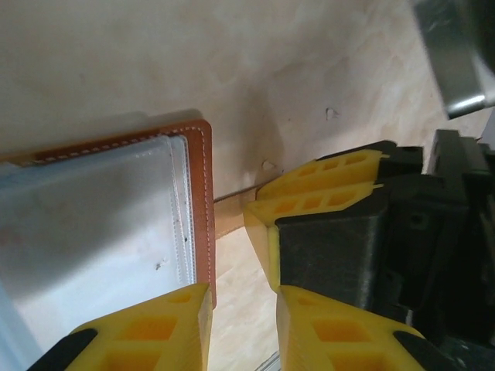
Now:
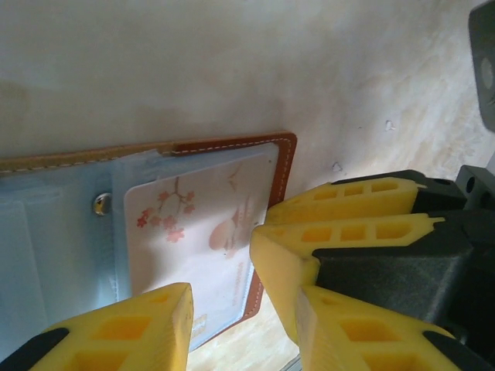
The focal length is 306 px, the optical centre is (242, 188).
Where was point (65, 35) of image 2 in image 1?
out of view
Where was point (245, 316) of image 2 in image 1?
hidden
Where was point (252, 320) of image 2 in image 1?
hidden
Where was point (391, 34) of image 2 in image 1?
[307, 12]
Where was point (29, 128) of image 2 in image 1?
out of view
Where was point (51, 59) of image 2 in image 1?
out of view
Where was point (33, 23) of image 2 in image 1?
out of view
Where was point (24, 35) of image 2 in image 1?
out of view
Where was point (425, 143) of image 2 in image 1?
[388, 127]
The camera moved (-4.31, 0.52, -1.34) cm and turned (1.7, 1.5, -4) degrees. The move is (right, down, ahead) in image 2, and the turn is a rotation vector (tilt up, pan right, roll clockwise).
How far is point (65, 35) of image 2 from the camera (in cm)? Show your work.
Same point in image 1: out of view, so can't triangulate
Estimated depth ≈ 6.5 cm
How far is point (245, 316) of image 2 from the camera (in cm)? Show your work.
Same point in image 1: hidden, so can't triangulate
Estimated depth ≈ 16.5 cm
